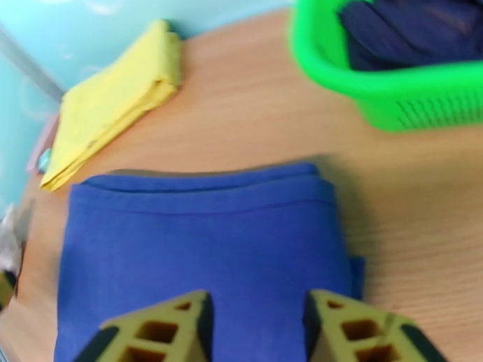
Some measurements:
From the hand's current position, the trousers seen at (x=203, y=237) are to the left.
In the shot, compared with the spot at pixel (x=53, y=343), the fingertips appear higher.
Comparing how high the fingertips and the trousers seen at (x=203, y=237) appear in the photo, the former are lower.
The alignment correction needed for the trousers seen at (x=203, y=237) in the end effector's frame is 4.5 centimeters left and 7.2 centimeters down.
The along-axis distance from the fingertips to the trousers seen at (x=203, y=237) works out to 11.0 centimeters.
